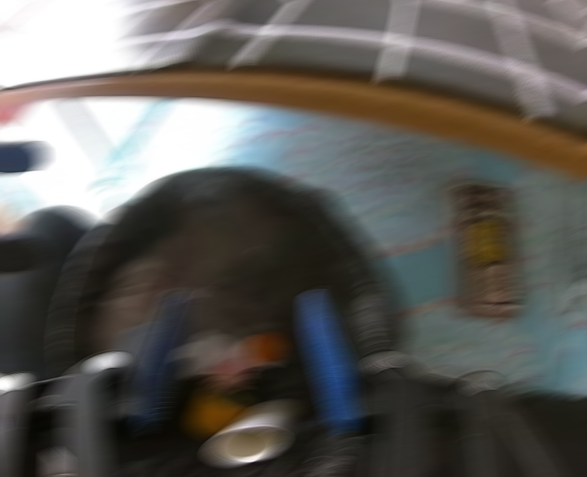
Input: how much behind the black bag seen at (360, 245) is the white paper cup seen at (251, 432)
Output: The white paper cup seen at (251, 432) is farther by 5.1 cm.
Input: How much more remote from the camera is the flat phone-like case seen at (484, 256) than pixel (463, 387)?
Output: Something like 24.9 cm.
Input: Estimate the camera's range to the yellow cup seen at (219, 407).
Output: The yellow cup seen at (219, 407) sits about 27.9 cm away.
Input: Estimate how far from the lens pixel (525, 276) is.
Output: The depth is 30.6 cm.
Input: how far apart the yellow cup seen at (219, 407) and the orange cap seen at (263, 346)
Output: About 7.6 cm, straight-line.
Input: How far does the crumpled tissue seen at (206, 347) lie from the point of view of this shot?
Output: Estimated at 31.9 cm.
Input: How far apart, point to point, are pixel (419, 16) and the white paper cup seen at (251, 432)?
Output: 28.2 cm or so.
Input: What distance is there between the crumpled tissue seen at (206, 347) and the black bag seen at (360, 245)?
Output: Best guess: 21.6 cm.
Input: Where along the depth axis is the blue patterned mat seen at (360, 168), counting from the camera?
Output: The depth is 38.3 cm.
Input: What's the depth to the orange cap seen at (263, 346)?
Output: The depth is 32.0 cm.
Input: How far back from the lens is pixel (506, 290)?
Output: About 30.0 cm from the camera.
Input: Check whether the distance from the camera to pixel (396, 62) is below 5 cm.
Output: No
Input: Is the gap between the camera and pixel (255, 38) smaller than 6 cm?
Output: No
